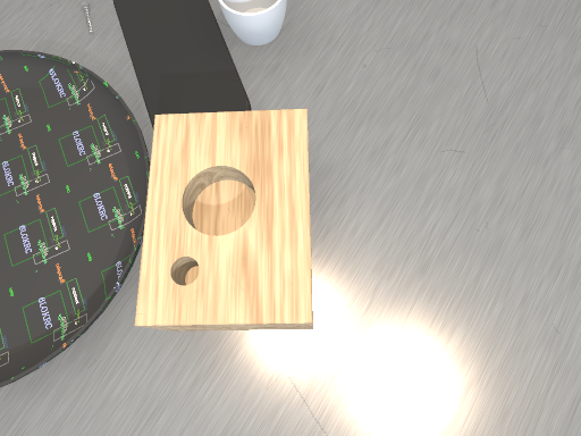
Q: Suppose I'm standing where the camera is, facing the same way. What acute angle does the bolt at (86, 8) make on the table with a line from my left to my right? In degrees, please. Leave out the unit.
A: 72
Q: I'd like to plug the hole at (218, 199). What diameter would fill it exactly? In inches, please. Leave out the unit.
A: 1.6
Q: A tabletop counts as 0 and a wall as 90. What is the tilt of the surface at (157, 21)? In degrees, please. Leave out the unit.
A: 0
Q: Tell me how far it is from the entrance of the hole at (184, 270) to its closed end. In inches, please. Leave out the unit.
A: 1.0
